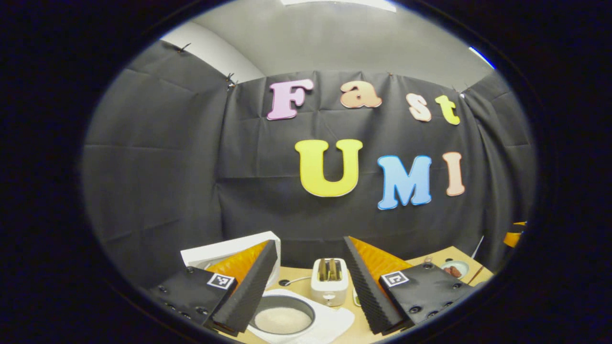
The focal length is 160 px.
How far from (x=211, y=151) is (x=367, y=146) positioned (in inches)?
35.28

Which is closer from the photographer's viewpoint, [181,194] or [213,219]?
[181,194]

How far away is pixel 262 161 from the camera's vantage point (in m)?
0.821

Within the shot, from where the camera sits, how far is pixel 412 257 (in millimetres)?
665

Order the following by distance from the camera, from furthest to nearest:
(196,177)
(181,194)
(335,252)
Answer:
(335,252)
(196,177)
(181,194)

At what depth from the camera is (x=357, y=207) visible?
29.55 inches

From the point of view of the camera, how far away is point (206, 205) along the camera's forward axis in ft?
2.312

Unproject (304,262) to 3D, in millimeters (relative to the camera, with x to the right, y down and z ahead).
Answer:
(-13, 592, 774)

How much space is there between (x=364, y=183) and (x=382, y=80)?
0.797 meters

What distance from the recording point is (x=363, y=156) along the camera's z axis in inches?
30.21

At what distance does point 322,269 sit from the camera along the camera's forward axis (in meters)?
0.474

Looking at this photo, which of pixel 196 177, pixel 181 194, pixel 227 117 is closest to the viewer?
pixel 181 194

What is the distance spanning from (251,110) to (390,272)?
1.049 m

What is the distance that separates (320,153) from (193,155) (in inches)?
27.05

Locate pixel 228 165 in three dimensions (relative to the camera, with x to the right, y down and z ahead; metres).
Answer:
(-0.461, -0.066, 0.819)

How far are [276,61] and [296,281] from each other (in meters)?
2.820

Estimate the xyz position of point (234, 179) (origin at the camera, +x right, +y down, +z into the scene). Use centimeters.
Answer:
(-41.7, 3.3, 81.3)

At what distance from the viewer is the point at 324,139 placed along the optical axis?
0.806 meters

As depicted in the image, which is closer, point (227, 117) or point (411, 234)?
point (411, 234)

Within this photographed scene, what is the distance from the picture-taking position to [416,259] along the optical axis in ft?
2.044

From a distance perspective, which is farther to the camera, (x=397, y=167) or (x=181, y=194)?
(x=397, y=167)

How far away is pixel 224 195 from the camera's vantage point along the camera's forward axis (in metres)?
0.811

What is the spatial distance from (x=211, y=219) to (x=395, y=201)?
1.037 m
